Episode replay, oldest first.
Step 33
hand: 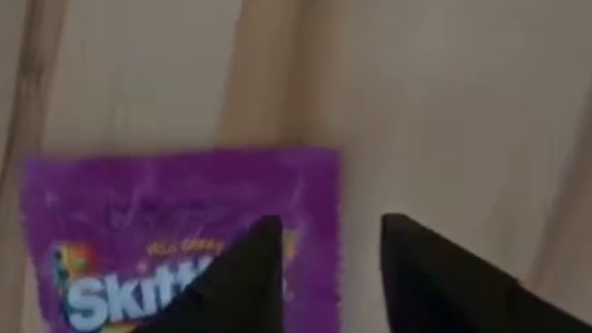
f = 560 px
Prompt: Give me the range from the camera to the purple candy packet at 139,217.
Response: Somewhere near 15 centimetres.

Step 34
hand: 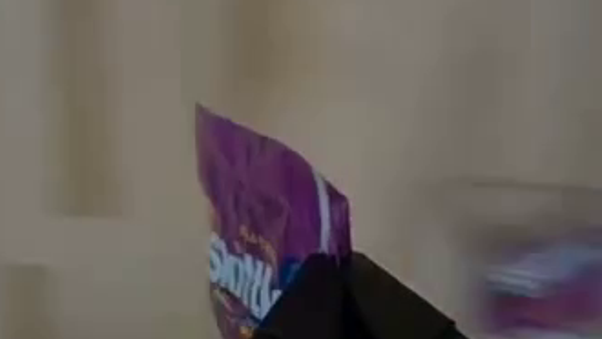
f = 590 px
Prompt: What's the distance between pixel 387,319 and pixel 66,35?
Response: Somewhere around 25 centimetres.

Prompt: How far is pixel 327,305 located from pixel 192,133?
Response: roughly 23 centimetres

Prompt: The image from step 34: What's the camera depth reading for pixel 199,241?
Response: Somewhere near 31 centimetres.

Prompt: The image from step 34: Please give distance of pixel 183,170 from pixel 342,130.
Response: That's roughly 8 centimetres.

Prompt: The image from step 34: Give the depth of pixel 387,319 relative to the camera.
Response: I'd estimate 8 centimetres.

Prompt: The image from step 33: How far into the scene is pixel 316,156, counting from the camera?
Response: Roughly 15 centimetres from the viewpoint.

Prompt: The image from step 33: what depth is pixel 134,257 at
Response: It's about 15 centimetres away.

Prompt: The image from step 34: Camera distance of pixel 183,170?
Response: The camera is 30 centimetres from pixel 183,170.

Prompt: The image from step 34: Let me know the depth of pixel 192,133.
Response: The camera is 30 centimetres from pixel 192,133.

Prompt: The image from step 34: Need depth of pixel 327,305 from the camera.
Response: Close to 8 centimetres.

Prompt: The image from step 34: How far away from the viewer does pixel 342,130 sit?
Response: Approximately 31 centimetres.

